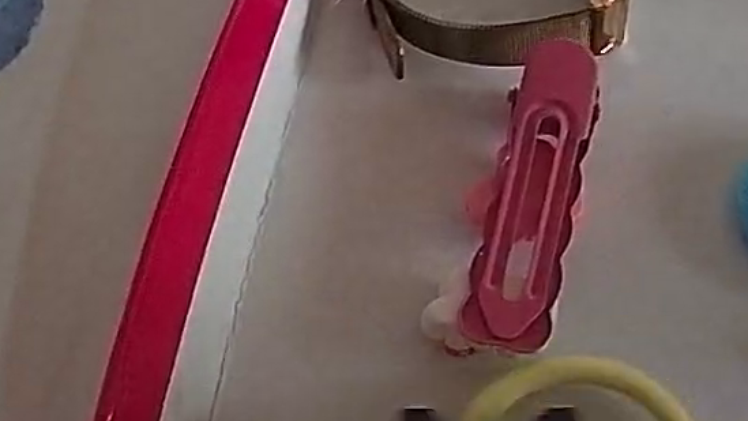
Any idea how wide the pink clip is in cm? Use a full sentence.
The pink clip is approximately 1.5 cm in width.

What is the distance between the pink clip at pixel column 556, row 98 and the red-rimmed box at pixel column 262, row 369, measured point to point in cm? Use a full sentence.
Going straight from the pink clip at pixel column 556, row 98 to the red-rimmed box at pixel column 262, row 369 covers 6.9 cm.

